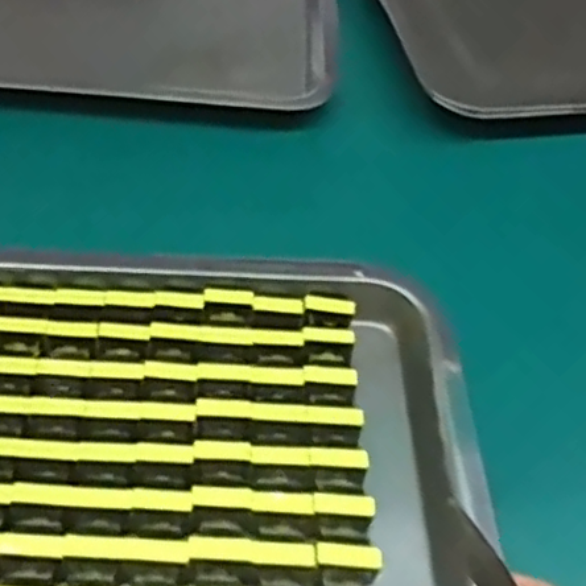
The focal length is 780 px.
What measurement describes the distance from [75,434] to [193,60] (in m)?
0.304

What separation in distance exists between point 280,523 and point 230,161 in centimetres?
27.3

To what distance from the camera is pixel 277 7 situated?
0.610m

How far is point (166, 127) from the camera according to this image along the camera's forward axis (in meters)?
0.510

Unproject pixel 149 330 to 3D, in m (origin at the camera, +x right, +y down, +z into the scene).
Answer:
(-0.070, 0.018, 0.377)

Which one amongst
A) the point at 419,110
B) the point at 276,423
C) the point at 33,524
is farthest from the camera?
the point at 419,110

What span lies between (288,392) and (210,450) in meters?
0.046

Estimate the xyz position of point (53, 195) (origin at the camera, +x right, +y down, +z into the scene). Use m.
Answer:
(-0.158, -0.064, 0.502)

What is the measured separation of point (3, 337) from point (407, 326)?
201 millimetres

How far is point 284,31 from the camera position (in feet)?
1.937

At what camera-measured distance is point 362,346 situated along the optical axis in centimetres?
41.5

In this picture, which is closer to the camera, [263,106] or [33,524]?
[33,524]

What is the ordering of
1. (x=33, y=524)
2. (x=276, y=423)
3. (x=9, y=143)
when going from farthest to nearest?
(x=9, y=143), (x=276, y=423), (x=33, y=524)

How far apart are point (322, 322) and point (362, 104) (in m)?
0.205

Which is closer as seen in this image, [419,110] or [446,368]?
[446,368]

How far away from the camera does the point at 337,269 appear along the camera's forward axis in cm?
41.9

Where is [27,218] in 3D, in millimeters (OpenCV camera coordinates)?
(-176, -49, 501)

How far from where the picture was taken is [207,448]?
0.342 metres

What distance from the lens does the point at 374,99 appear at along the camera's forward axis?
0.538 m

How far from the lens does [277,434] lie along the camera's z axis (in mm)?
351

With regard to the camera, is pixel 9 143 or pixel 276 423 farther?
pixel 9 143

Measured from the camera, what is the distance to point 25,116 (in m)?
0.487

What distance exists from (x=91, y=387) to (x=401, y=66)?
0.328 meters
